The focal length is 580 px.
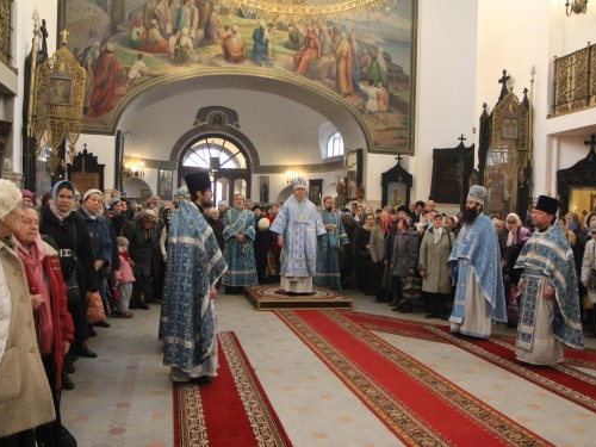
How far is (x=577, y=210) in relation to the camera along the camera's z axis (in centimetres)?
1165

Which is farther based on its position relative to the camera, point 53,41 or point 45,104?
point 53,41

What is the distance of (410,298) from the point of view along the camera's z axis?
924 centimetres

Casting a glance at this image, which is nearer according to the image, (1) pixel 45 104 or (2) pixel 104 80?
(1) pixel 45 104

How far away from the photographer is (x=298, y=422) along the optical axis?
4.23 meters

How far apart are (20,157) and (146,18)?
708cm

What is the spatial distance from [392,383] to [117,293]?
14.3 feet

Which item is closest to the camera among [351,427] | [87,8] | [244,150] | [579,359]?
[351,427]

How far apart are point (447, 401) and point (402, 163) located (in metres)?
13.0

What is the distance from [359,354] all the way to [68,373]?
2898 millimetres

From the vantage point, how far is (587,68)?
10931 millimetres

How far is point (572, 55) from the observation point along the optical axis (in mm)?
11440

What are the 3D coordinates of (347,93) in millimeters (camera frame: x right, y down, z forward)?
(1446, -3795, 17048)

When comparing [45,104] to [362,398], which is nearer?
[362,398]

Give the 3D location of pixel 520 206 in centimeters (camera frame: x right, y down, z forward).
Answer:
(476, -36, 1239)

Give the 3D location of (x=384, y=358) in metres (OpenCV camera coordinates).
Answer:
(0.91, 1.42, 6.16)

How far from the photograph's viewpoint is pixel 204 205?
521 cm

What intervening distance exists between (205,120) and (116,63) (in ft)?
33.8

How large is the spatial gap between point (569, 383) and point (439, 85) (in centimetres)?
1335

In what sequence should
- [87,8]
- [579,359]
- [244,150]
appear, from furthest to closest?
[244,150]
[87,8]
[579,359]

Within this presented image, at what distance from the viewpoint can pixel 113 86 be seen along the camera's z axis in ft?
50.8

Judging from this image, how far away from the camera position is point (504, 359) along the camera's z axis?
6.23 m

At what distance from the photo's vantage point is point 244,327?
7.71 m
